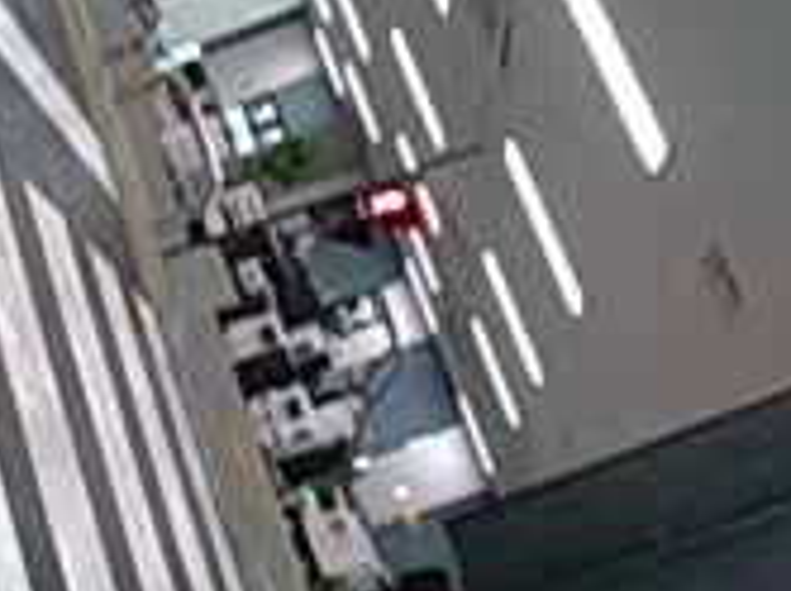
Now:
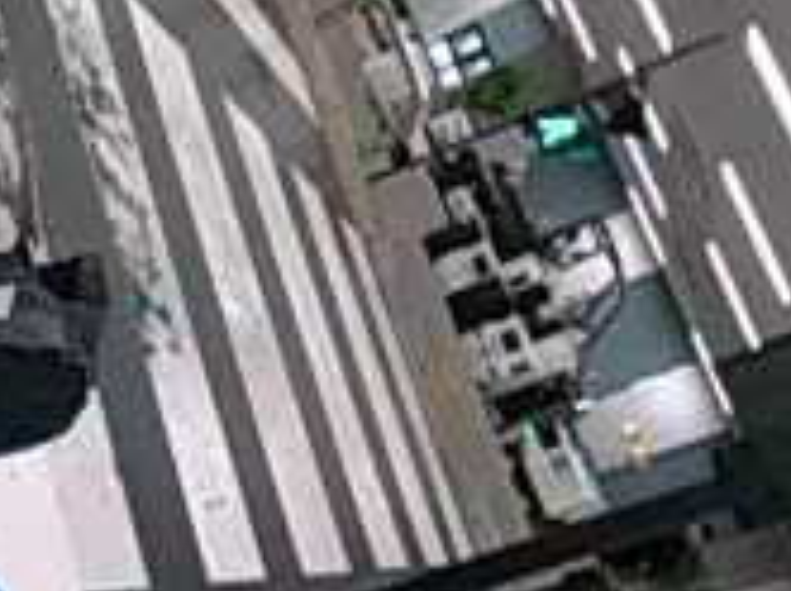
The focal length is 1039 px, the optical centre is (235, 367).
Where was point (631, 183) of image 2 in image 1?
[408, 256]
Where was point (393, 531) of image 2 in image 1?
out of view
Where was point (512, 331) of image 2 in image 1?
[295, 399]
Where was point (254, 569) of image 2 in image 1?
out of view
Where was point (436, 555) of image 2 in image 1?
out of view
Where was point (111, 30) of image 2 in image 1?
out of view
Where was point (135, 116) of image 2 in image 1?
out of view
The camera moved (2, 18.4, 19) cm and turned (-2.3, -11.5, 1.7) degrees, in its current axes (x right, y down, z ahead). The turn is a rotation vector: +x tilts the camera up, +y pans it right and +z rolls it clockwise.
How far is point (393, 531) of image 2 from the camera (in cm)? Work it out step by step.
Same point in image 1: out of view, so can't triangulate
Depth ≈ 453.0 cm
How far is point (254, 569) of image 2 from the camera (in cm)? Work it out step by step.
Same point in image 1: out of view, so can't triangulate
Depth ≈ 286.0 cm
